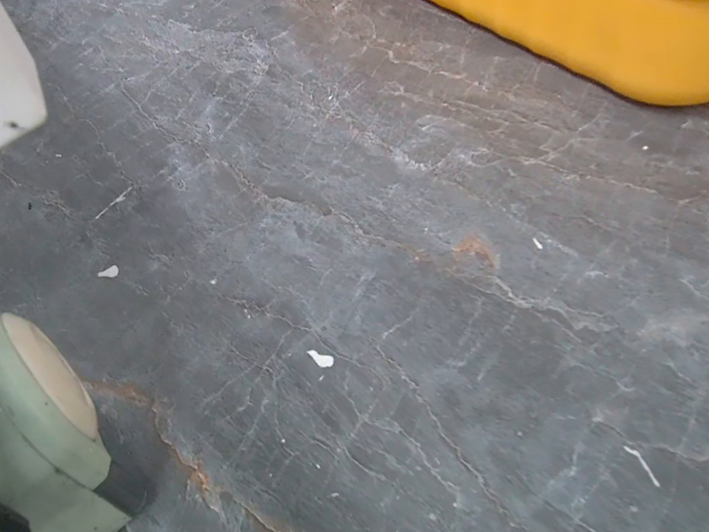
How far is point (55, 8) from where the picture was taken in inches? Estimated at 15.9 in.
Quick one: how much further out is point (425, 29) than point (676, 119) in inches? About 2.1 in further away.
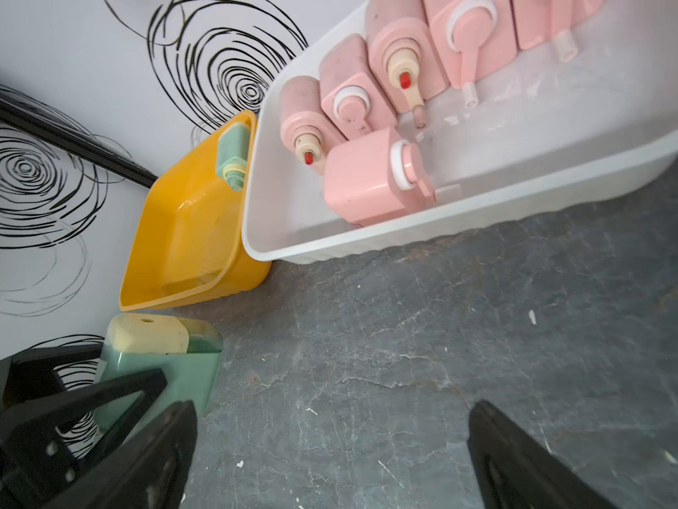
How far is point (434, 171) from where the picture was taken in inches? Estimated at 10.7 in.
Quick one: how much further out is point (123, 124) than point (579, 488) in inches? About 22.6 in further away.
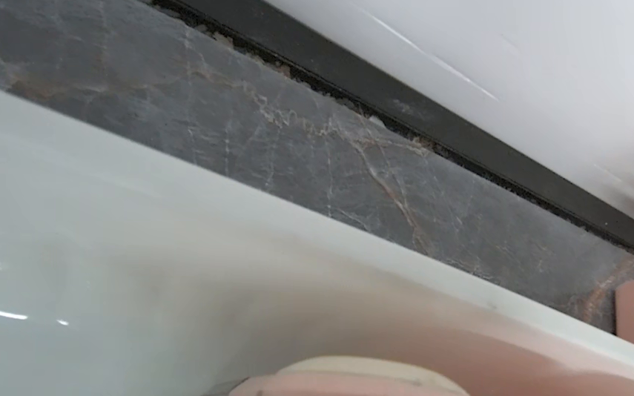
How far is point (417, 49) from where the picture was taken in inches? Estimated at 9.7 in.
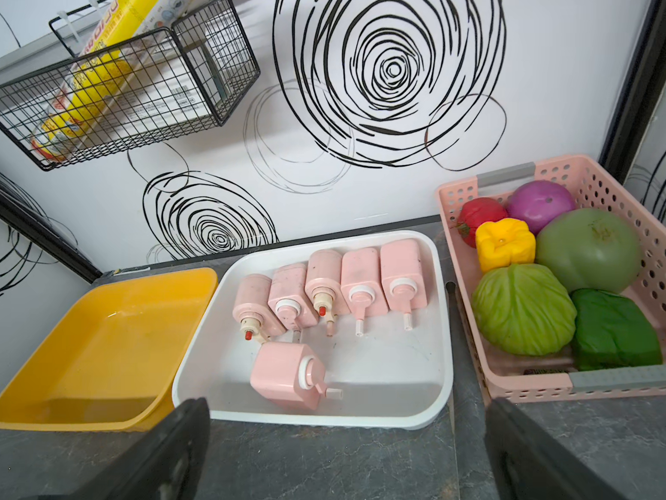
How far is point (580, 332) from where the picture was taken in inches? Estimated at 10.9 in.
